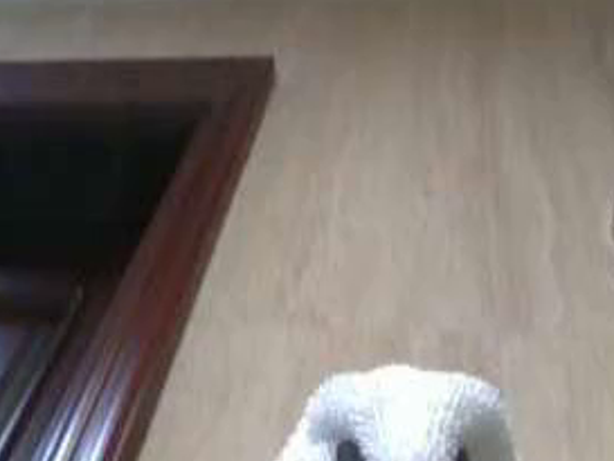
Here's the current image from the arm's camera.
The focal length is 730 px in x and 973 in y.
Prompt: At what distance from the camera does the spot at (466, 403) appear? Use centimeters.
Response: ~20.2 cm.

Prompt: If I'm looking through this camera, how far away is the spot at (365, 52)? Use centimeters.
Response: ~95.5 cm.

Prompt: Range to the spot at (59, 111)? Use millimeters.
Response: ~896 mm.

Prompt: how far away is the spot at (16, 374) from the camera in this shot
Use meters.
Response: ~0.769 m.

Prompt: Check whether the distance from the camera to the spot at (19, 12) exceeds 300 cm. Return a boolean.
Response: False

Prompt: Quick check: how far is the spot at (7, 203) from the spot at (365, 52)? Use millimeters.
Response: ~475 mm.

